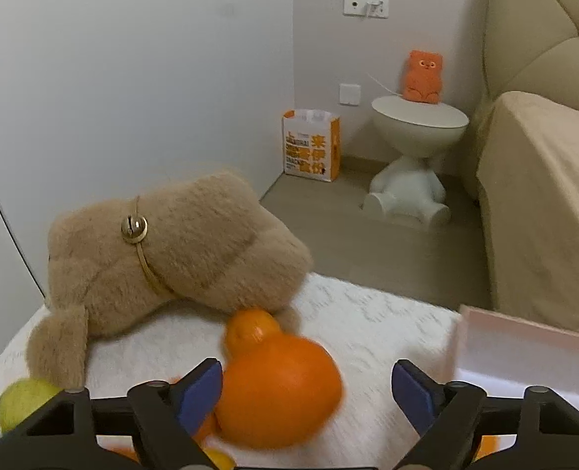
| range to the big orange at pixel (277, 390) | 18.5 centimetres |
| point (194, 231) camera depth | 23.8 centimetres |
| distance camera to point (279, 193) | 149.9 centimetres |
| point (215, 227) distance from viewpoint | 23.9 centimetres |
| which nearer point (384, 163) or point (168, 339) | Point (168, 339) |
| point (37, 164) camera range | 49.7 centimetres |
